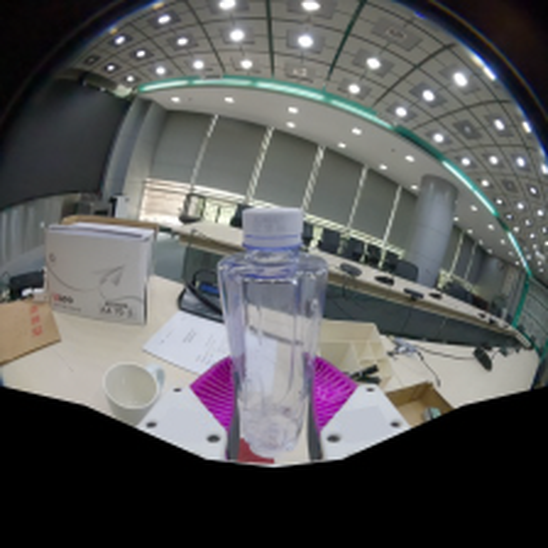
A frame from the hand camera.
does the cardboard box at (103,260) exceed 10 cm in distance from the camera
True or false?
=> true
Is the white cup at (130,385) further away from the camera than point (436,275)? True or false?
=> false
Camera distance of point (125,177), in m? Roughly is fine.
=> 3.12 m
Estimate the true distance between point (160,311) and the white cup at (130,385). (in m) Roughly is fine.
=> 0.32 m
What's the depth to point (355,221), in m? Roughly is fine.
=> 5.18 m
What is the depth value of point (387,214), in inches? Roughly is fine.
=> 205 in
